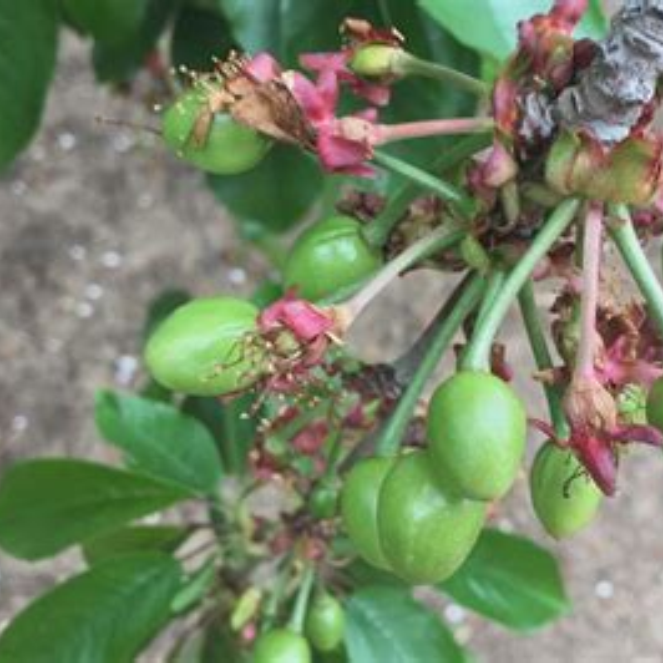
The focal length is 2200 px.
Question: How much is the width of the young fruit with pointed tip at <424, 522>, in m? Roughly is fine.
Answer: 0.01 m

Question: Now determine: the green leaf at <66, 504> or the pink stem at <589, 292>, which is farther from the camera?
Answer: The green leaf

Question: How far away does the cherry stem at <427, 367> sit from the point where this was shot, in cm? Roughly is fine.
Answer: 22 cm

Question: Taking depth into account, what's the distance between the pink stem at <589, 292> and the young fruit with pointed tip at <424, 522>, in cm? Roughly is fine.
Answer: 3 cm

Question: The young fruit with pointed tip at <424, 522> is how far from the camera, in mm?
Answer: 207 mm

